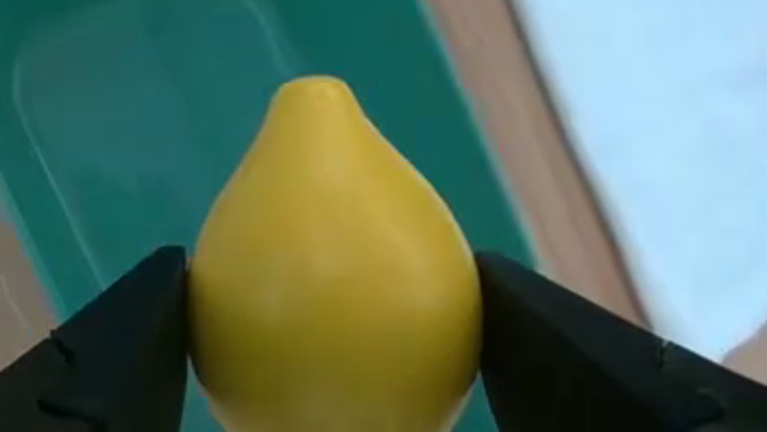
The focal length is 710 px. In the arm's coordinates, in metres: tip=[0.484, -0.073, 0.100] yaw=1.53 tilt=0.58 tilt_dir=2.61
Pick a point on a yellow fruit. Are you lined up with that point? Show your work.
Yellow fruit: pixel (332, 269)
Going straight down, the gripper lands at: (347, 291)
Gap right in the picture ≈ -0.008 m
Gap up in the picture ≈ 0.003 m
Picture right, in the arm's axes = (cos(yaw), sin(yaw)) = (cos(1.53), sin(1.53)) = (0.041, 0.999)
Picture up, in the arm's axes = (-sin(yaw), cos(yaw)) = (-0.999, 0.041)
Move = gap right × picture right + gap up × picture up = -0.008 × (0.041, 0.999) + 0.003 × (-0.999, 0.041) = (-0.003, -0.008) m
New position = tip + move = (0.484, -0.073) + (-0.003, -0.008) = (0.481, -0.081) m
Length of the move = √((-0.003)² + (-0.008)²) = 0.009 m
Lined up (within 0.02 m)? 0.009 < 0.02, so yes
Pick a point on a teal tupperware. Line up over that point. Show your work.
Teal tupperware: pixel (114, 42)
Going straight down, the gripper lands at: (347, 291)
Gap right in the picture ≈ -0.032 m
Gap up in the picture ≈ 0.067 m
Picture right, in the arm's axes = (cos(yaw), sin(yaw)) = (cos(1.53), sin(1.53)) = (0.041, 0.999)
Picture up, in the arm's axes = (-sin(yaw), cos(yaw)) = (-0.999, 0.041)
Move = gap right × picture right + gap up × picture up = -0.032 × (0.041, 0.999) + 0.067 × (-0.999, 0.041) = (-0.068, -0.029) m
New position = tip + move = (0.484, -0.073) + (-0.068, -0.029) = (0.416, -0.102) m
Length of the move = √((-0.068)² + (-0.029)²) = 0.074 m
Lined up already (within 0.02 m)? 0.074 ≥ 0.02, so no
